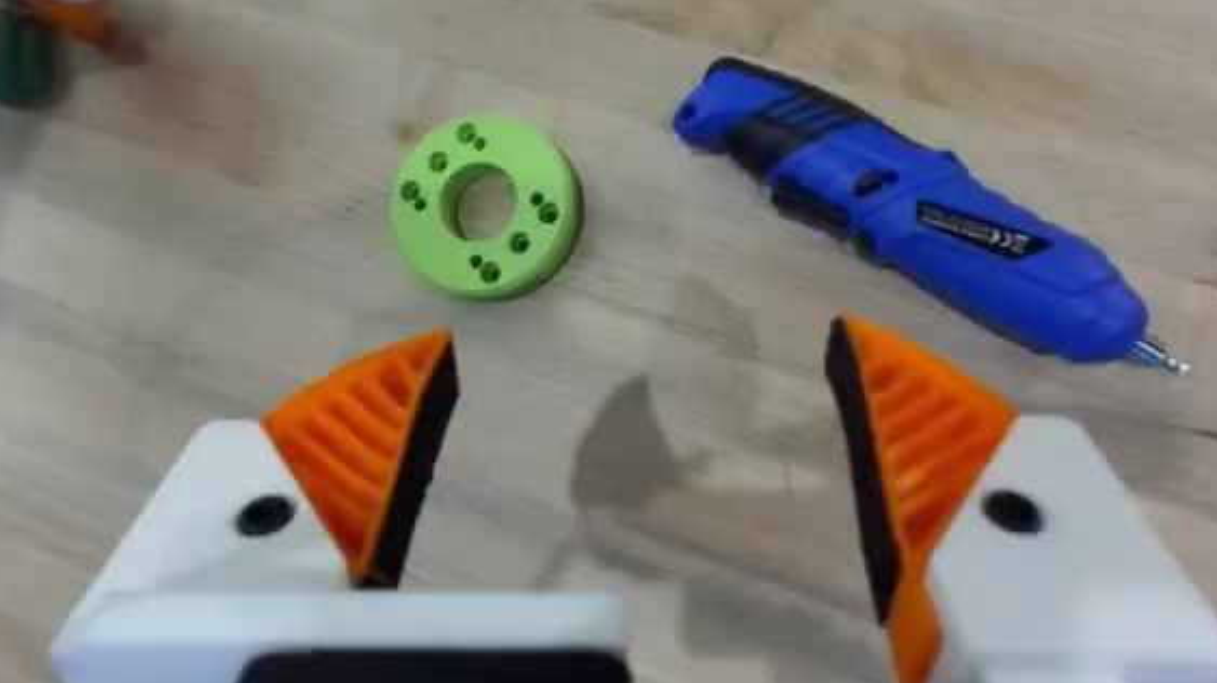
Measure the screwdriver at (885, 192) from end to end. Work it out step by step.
Actual span ~ 22.7 cm
Opposite edges: (698, 87), (1169, 352)
Span in pixels = sqrt((1169 - 698)**2 + (352 - 87)**2) = 540 px
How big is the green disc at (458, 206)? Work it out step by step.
Actual span ~ 9.0 cm
Opposite edges: (392, 206), (580, 206)
Span in pixels = 580 - 392 = 188 px
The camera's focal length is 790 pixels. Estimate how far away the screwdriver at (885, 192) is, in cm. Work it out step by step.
Distance from the camera = focal length * actual span / span in pixels = 790 * 22.7 / 540 = 33.2 cm
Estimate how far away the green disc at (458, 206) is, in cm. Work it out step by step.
Distance from the camera = focal length * actual span / span in pixels = 790 * 9.0 / 188 = 37.8 cm
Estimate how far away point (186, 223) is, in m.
0.417
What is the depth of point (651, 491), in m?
0.358
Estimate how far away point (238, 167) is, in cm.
41.6
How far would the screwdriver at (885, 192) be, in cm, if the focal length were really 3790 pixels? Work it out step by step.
Distance from the camera = focal length * actual span / span in pixels = 3790 * 22.7 / 540 = 159.3 cm
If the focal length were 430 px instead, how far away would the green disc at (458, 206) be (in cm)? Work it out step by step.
Distance from the camera = focal length * actual span / span in pixels = 430 * 9.0 / 188 = 20.6 cm
